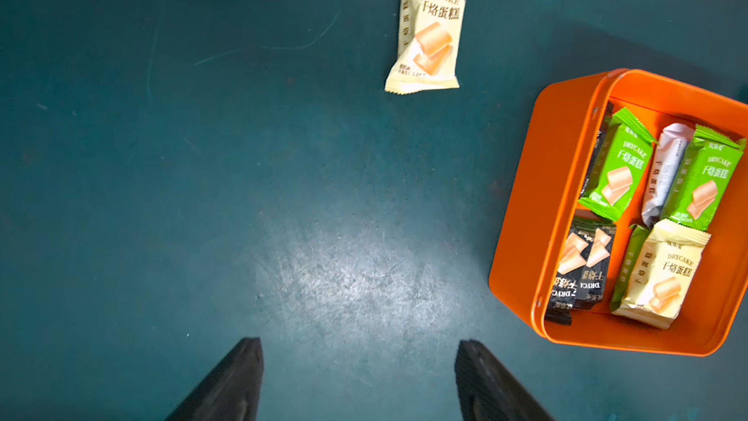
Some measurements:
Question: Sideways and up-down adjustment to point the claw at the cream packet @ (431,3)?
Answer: right 4.8 cm / up 10.9 cm

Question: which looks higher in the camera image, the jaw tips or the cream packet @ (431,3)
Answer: the cream packet @ (431,3)

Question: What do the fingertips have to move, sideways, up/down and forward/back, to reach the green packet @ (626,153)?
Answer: right 21.9 cm / up 1.0 cm / forward 16.4 cm

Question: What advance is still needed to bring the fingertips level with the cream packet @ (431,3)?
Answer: about 16.6 cm

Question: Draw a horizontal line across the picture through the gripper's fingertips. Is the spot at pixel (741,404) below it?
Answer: yes

